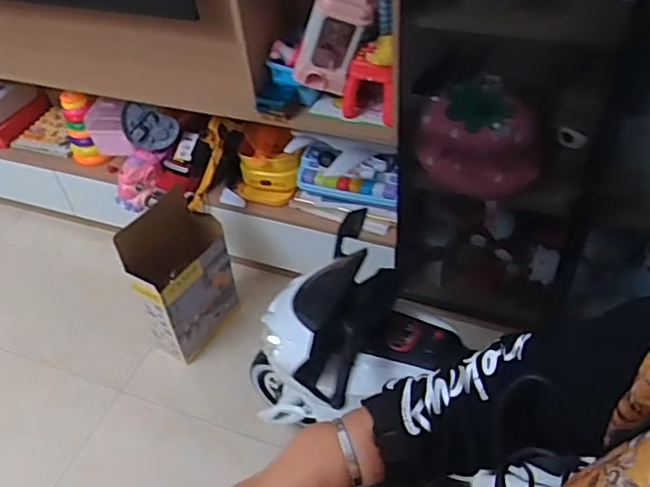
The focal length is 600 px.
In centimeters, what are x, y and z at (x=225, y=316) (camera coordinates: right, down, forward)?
(-30.5, 22.3, 184.5)

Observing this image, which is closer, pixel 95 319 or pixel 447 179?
pixel 447 179

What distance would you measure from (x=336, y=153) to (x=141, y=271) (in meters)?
0.599

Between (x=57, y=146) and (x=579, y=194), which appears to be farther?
(x=57, y=146)

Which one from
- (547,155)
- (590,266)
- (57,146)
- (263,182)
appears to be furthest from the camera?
(57,146)

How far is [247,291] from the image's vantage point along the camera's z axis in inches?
79.77

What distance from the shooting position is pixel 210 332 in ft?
5.927

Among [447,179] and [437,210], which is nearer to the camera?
[447,179]

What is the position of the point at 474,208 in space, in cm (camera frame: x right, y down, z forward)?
(41.6, -9.8, 168.3)

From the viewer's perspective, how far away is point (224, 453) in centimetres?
162.3

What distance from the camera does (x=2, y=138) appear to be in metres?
2.145

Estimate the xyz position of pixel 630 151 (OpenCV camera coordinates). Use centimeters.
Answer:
(70.5, -21.2, 139.5)

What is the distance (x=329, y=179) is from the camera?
1.645 metres

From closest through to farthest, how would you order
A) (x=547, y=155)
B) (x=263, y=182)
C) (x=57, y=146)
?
(x=547, y=155) → (x=263, y=182) → (x=57, y=146)

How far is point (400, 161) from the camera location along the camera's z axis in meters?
1.638

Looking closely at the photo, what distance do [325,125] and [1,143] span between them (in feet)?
4.366

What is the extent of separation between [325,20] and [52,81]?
0.967 meters

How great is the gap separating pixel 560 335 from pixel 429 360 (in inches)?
26.92

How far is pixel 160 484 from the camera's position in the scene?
1.598m

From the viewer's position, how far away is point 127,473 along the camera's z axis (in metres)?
1.583

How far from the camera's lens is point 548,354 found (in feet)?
5.504

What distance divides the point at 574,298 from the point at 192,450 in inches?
43.64

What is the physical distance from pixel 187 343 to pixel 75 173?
2.467 feet
